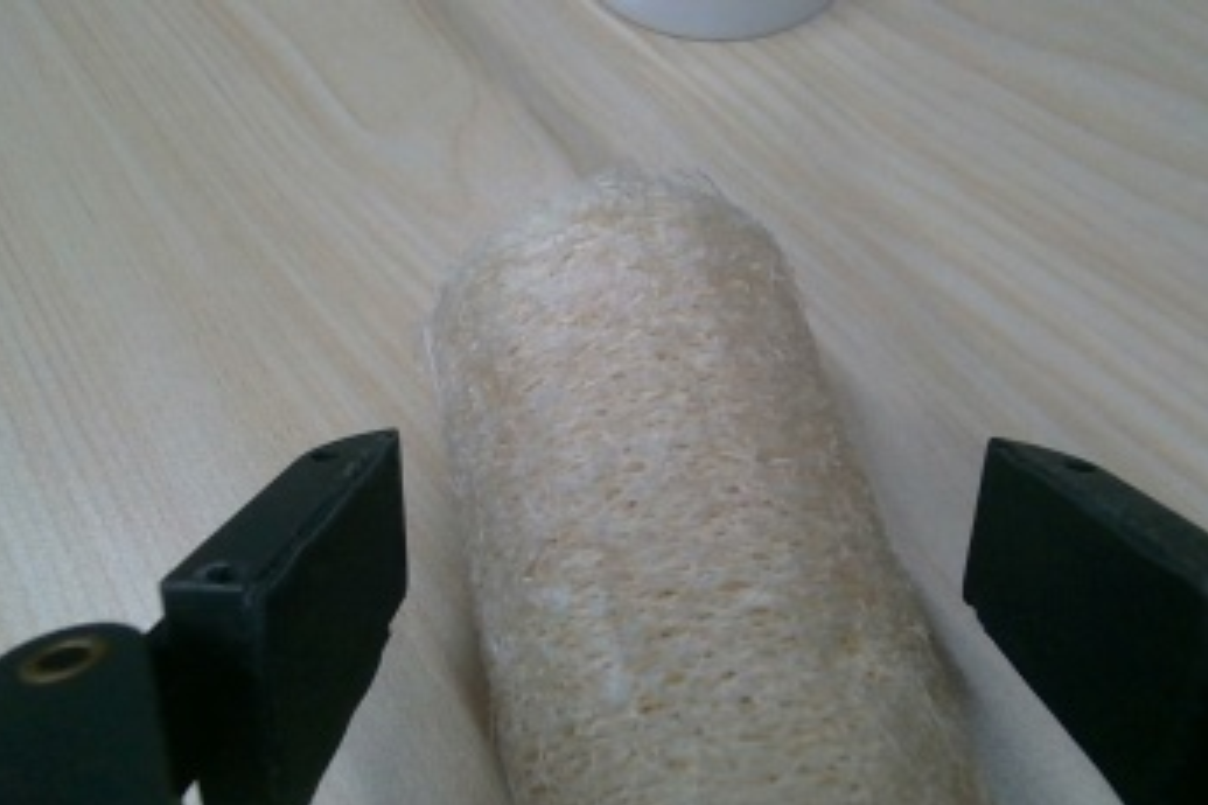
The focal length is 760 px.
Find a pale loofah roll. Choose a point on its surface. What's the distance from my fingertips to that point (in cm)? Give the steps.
Where the fingertips would meet: pixel (671, 464), depth ≈ 11.2 cm
Pale loofah roll: pixel (723, 691), depth ≈ 6.4 cm
Forward = object depth - fingertip depth = 6.4 - 11.2 = -4.8 cm
Right of the fingertips ≈ 0.1 cm
Down from the fingertips ≈ 1.6 cm
Straight-line distance = sqrt(forward^2 + right^2 + down^2) = sqrt((-4.8)^2 + 0.1^2 + 1.6^2) = 5.1 cm
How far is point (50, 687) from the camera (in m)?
0.05
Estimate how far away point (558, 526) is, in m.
0.07
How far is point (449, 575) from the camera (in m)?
0.12
